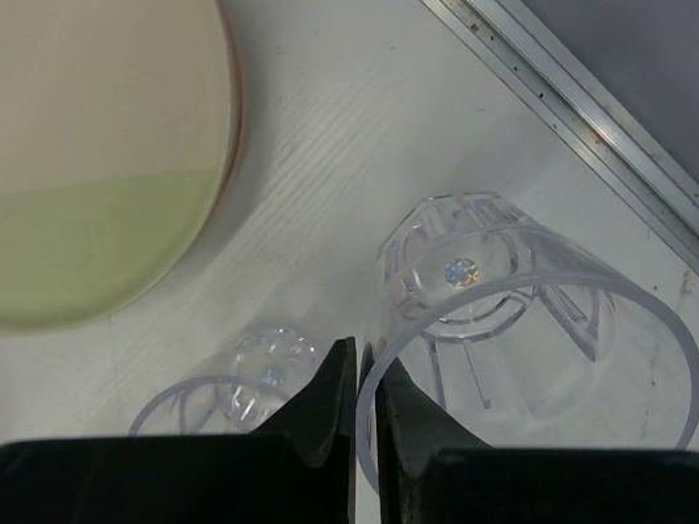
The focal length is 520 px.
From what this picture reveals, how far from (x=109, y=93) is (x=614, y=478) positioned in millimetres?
230

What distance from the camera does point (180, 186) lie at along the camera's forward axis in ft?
0.714

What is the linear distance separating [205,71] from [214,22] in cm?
1.8

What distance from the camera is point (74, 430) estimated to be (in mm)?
290

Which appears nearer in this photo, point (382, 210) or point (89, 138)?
point (89, 138)

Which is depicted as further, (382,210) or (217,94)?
(382,210)

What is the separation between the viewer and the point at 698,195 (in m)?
0.266

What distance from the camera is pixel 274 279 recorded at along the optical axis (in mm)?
270

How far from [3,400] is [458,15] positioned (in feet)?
1.042

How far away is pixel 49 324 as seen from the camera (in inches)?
9.07

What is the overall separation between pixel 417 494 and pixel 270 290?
9.20 inches

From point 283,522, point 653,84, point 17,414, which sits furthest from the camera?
point 17,414

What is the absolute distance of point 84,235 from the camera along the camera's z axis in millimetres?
224

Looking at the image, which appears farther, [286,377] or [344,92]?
[286,377]

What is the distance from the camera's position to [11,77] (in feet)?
0.705

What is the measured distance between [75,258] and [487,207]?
0.190 m

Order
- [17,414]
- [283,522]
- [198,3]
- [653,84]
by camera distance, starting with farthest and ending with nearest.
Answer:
[17,414]
[653,84]
[198,3]
[283,522]

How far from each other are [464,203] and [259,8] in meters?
0.134

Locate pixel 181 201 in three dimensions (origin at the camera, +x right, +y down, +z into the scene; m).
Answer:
(-0.070, -0.025, 0.218)

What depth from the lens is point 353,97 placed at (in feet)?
0.826

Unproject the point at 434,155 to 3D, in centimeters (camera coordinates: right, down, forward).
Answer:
(4.2, -5.3, 25.5)

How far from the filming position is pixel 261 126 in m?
0.256

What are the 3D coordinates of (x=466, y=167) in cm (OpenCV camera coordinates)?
(5.8, -4.7, 25.6)
